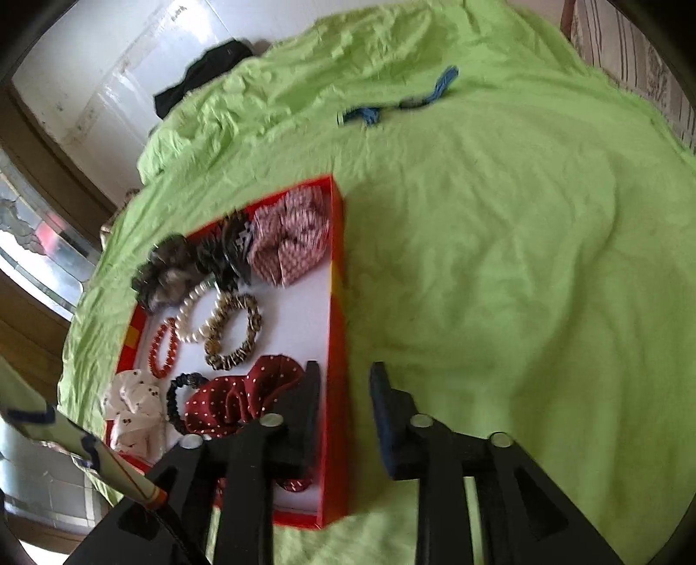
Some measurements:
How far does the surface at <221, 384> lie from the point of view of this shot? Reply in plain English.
In camera coordinates, the surface at <221, 384> has a depth of 14.1 cm.

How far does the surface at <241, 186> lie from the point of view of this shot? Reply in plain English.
In camera coordinates, the surface at <241, 186> has a depth of 35.2 cm.

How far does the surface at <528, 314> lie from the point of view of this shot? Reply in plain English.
In camera coordinates, the surface at <528, 314> has a depth of 12.5 cm.

